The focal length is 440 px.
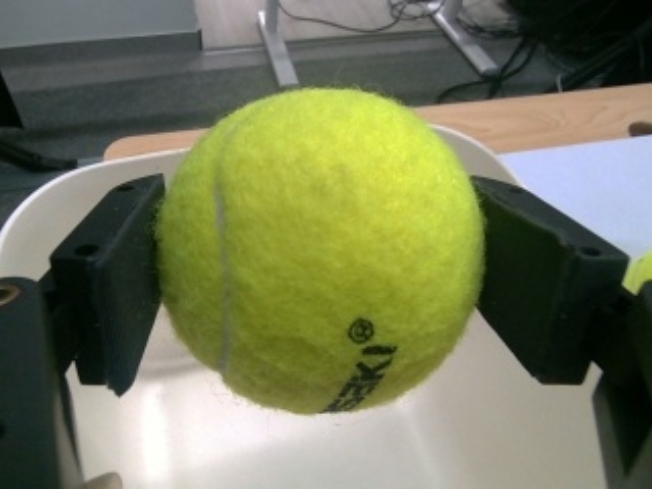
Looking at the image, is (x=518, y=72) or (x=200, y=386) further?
(x=518, y=72)

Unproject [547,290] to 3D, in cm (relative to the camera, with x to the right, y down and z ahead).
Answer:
(4.1, 0.8, 8.6)

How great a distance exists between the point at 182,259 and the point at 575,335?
76 mm

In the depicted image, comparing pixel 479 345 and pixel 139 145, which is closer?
pixel 479 345

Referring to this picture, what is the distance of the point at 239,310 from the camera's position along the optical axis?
81 mm

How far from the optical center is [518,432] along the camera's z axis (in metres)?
0.19

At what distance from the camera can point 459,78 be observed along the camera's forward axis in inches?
67.95

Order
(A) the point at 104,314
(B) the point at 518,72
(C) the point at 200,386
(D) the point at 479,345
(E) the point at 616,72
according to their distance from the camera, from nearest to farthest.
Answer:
(A) the point at 104,314 < (D) the point at 479,345 < (C) the point at 200,386 < (E) the point at 616,72 < (B) the point at 518,72

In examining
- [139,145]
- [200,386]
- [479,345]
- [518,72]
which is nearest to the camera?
[479,345]

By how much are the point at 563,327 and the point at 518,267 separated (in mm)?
14

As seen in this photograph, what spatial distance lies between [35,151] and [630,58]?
1778 millimetres

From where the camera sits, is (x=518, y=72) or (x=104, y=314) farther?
(x=518, y=72)

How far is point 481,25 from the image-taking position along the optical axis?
6.460 ft

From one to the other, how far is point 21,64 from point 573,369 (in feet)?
6.00

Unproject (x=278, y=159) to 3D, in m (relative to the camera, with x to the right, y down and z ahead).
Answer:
(-0.009, -0.015, 0.079)

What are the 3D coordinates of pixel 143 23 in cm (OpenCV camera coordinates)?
(-64.2, -78.0, 148.8)

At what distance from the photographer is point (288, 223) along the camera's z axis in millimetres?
77

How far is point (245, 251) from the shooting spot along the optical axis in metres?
0.08

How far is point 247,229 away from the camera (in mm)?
79

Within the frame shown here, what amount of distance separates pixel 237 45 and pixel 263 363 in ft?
5.84

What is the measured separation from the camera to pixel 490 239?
102 mm

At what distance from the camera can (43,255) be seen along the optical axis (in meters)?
0.14

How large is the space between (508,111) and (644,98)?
18.1 cm
